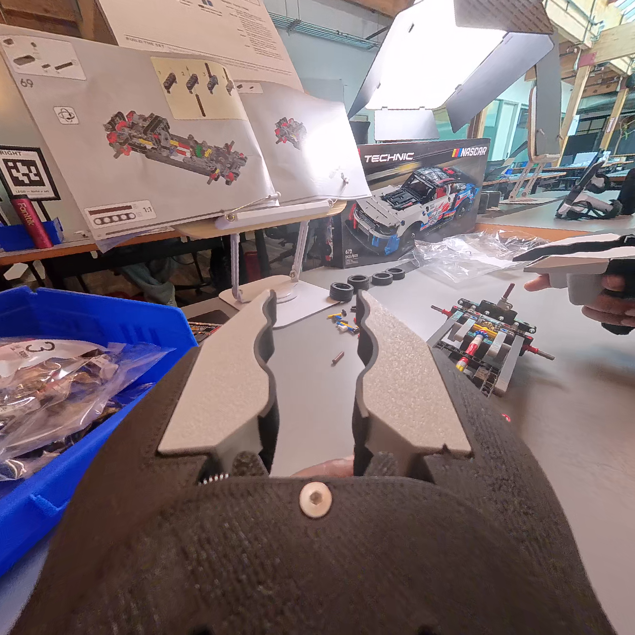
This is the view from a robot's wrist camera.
d(point (261, 220), point (521, 61)) (cm): 57.1
point (343, 54)/point (550, 77) farther from lens: point (343, 54)
camera depth of point (291, 346) (cm): 37.2
range to point (261, 220) (cm): 39.1
point-to-point distance point (174, 81)–point (225, 227) (cm): 17.5
distance camera to point (174, 81) (cm): 32.5
lens-to-point (225, 227) distance (cm): 36.6
